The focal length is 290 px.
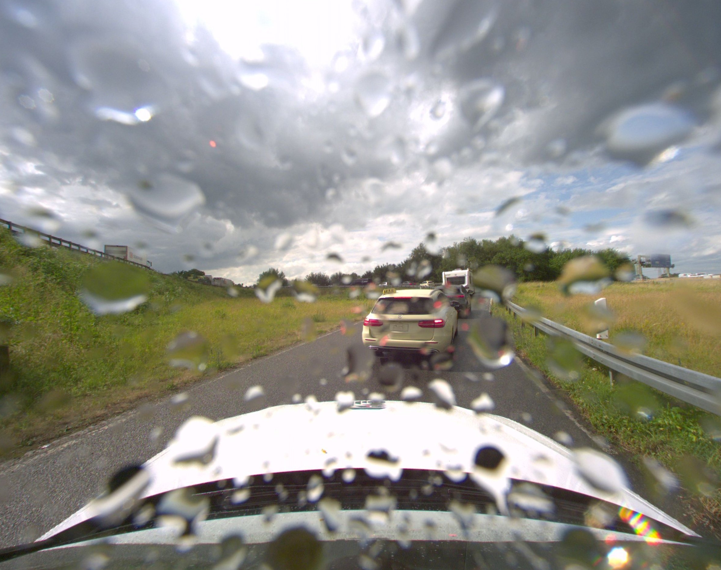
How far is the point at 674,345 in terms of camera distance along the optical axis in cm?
672

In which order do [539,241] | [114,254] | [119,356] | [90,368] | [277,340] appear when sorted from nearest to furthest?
1. [90,368]
2. [119,356]
3. [277,340]
4. [114,254]
5. [539,241]

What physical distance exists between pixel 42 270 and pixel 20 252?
64.8 inches

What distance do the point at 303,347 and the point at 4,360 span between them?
5.20 meters

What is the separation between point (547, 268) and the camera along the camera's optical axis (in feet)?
211

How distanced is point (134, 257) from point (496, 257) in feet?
220

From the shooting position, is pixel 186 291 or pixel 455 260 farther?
pixel 455 260

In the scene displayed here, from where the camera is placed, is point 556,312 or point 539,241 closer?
point 556,312

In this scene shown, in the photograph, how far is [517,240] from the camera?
69.0 meters

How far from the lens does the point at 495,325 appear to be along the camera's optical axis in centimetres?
1029

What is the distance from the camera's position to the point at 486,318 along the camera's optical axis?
12.9 meters

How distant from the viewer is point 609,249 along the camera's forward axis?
60.0 meters

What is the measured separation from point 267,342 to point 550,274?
6789cm

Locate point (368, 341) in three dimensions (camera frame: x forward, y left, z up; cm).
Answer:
(584, -16, -110)

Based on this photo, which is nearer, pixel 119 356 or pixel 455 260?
pixel 119 356

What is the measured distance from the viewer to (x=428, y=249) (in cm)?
7910

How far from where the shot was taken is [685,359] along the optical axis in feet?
18.7

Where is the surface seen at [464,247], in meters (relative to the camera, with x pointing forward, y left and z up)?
(73.60, -25.78, 9.12)

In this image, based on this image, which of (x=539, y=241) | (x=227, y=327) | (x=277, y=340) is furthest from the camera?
(x=539, y=241)

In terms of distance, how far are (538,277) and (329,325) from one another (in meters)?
58.8

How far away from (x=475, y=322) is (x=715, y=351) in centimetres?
605

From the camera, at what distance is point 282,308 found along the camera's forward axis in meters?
22.2

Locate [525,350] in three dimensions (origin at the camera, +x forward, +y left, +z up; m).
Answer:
(6.32, -3.52, -1.38)
